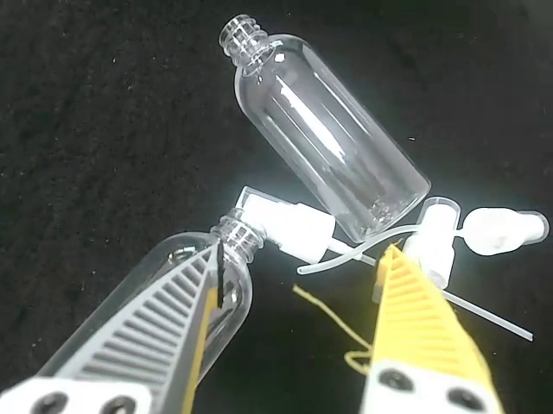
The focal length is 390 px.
**Question:** Quick check: width of the bottle at pixel 329,140 (centimetres)?
**Answer:** 4.2 cm

**Question:** What's the biggest dimension of the bottle at pixel 329,140 (centimetres)?
**Answer:** 11.5 cm

**Question:** What is the distance between the camera and the bottle at pixel 329,140 (centimetres)?
**Answer:** 17.1 cm

